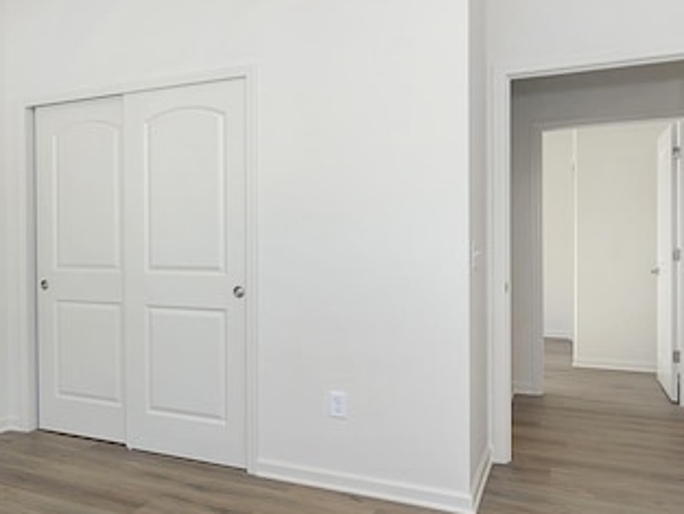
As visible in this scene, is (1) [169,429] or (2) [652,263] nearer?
(1) [169,429]

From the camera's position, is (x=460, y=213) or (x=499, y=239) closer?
(x=460, y=213)

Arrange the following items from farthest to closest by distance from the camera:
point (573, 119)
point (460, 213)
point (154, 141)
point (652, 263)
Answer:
1. point (652, 263)
2. point (573, 119)
3. point (154, 141)
4. point (460, 213)

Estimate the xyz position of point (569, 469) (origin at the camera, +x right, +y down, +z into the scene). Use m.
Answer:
(1.11, 1.07, 3.66)

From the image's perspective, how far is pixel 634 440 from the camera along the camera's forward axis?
4.23 meters

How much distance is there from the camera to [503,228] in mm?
3653

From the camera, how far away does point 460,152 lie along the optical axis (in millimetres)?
2939

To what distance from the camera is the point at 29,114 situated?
3759 mm

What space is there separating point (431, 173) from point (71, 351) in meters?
2.36

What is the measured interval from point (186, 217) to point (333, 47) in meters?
1.16

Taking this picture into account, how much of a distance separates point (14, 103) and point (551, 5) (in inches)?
122

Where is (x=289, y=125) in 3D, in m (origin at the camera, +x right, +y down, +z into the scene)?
(-0.27, -0.64, 3.20)

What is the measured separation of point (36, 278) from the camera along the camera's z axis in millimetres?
3839

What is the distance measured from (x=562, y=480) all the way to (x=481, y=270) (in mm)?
1090

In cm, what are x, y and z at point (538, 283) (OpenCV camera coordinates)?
(142, 19, 534)

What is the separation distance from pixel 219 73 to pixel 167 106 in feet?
1.23

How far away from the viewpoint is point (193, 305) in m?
3.46

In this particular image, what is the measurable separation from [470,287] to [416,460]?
2.64ft

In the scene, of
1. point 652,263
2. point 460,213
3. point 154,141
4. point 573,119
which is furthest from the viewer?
point 652,263

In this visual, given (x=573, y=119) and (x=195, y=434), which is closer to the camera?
(x=195, y=434)

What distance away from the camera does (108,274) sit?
367 centimetres

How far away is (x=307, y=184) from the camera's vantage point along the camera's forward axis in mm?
3177

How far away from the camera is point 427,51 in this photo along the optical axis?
297 centimetres
